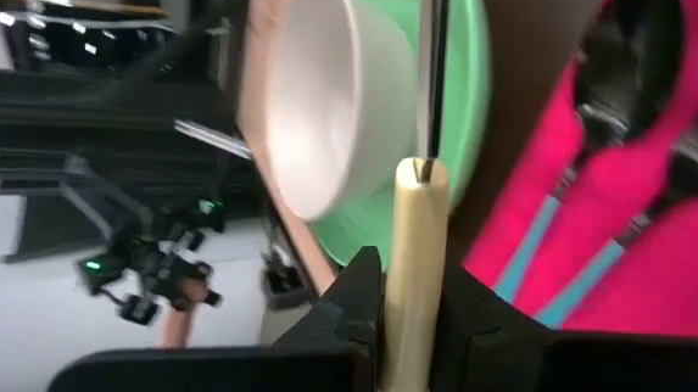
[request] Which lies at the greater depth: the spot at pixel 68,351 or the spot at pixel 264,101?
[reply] Given the spot at pixel 68,351 and the spot at pixel 264,101, the farther one from the lens is the spot at pixel 68,351.
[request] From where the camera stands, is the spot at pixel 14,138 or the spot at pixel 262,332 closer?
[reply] When the spot at pixel 14,138 and the spot at pixel 262,332 are compared by distance to the camera, the closer is the spot at pixel 14,138.
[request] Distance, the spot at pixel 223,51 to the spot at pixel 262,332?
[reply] The spot at pixel 223,51 and the spot at pixel 262,332 are 3.36 m apart.
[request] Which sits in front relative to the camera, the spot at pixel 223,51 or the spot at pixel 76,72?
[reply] Out of the spot at pixel 223,51 and the spot at pixel 76,72, closest to the camera is the spot at pixel 223,51.
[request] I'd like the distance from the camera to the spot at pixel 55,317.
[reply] The distance between the lens and the spot at pixel 55,317 is 2.74 m.
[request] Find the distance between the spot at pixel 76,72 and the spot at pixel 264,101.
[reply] The vector from the spot at pixel 76,72 to the spot at pixel 264,101 has a length of 3.19 m.
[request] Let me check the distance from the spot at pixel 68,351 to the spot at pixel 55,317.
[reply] The vector from the spot at pixel 68,351 to the spot at pixel 55,317 has a length of 0.35 m.
